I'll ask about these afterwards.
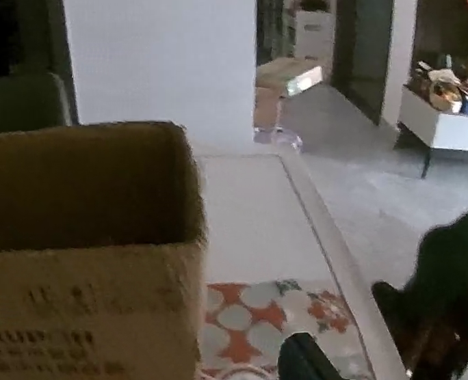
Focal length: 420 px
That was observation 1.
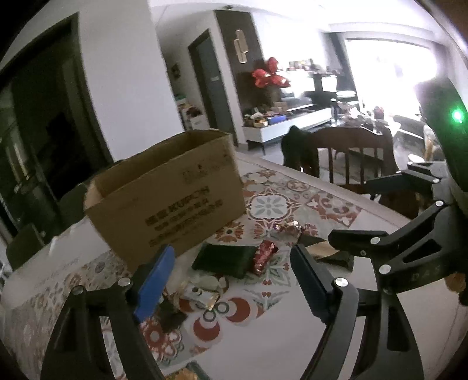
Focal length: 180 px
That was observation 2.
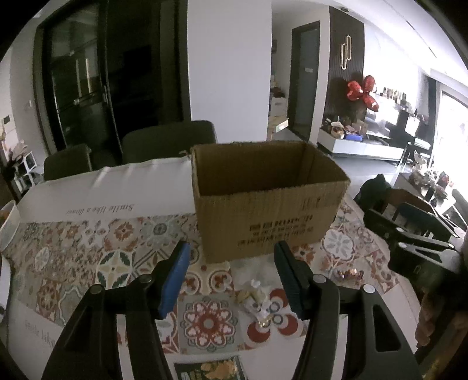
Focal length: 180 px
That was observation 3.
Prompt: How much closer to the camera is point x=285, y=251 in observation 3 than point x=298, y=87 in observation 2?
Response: 2.55 m

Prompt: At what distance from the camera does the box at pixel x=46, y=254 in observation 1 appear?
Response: Approx. 0.18 m

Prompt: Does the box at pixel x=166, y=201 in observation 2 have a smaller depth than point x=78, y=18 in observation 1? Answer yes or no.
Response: Yes

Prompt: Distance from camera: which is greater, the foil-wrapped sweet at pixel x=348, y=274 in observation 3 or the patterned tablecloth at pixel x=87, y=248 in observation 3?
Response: The patterned tablecloth

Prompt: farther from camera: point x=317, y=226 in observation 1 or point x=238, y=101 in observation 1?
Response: Point x=238, y=101 in observation 1

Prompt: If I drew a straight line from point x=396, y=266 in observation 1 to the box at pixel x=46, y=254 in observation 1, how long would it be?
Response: Approx. 1.59 m

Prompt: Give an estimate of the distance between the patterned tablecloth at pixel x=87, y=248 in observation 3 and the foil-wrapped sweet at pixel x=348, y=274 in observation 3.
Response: Approx. 0.54 m

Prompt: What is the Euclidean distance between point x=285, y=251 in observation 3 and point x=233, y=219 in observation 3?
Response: Approx. 0.13 m

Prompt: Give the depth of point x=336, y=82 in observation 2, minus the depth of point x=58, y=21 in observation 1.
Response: 1.78 m

